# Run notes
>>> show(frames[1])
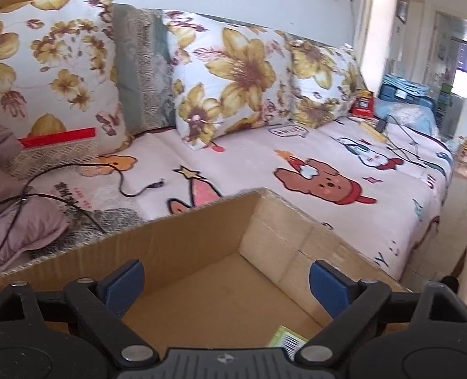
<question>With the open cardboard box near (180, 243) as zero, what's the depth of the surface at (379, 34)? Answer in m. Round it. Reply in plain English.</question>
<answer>The distance from the camera to the surface at (379, 34) minus the distance to the open cardboard box near (180, 243) comes out to 1.99 m.</answer>
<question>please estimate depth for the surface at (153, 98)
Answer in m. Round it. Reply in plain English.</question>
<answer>From the viewpoint of this photo, the surface at (153, 98) is 0.79 m away.</answer>
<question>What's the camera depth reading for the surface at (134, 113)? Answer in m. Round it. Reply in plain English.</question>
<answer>The depth of the surface at (134, 113) is 0.76 m.</answer>
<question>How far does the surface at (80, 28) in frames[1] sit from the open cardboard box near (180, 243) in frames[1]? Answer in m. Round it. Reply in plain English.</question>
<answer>distance from the open cardboard box near (180, 243) in frames[1] to the surface at (80, 28) in frames[1] is roughly 0.49 m</answer>
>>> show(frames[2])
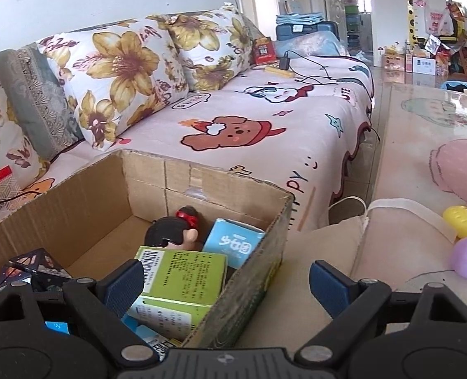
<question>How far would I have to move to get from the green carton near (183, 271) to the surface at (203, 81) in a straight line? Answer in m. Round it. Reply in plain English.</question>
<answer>The direct distance between the green carton near (183, 271) and the surface at (203, 81) works out to 1.07 m.</answer>
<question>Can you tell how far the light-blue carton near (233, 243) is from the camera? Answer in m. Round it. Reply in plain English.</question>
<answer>The light-blue carton near (233, 243) lies at roughly 0.22 m from the camera.</answer>
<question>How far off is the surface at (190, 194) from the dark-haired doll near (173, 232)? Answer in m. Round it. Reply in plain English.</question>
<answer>From the dark-haired doll near (173, 232) to the surface at (190, 194) it is 0.05 m.</answer>
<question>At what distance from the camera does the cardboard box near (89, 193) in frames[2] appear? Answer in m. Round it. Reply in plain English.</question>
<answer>The camera sees the cardboard box near (89, 193) in frames[2] at a depth of 0.29 m.</answer>
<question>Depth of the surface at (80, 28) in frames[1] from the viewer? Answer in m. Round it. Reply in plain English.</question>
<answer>The distance from the camera to the surface at (80, 28) in frames[1] is 0.48 m.</answer>
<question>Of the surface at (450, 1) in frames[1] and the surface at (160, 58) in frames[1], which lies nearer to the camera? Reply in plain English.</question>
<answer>Comparing the surface at (450, 1) in frames[1] and the surface at (160, 58) in frames[1], the smaller distance from the camera belongs to the surface at (160, 58) in frames[1].</answer>
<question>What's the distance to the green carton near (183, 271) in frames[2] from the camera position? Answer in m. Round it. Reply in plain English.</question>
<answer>The photo places the green carton near (183, 271) in frames[2] at a depth of 0.19 m.</answer>
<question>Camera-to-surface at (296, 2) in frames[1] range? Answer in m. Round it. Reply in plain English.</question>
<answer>The distance between the lens and the surface at (296, 2) in frames[1] is 1.24 m.</answer>
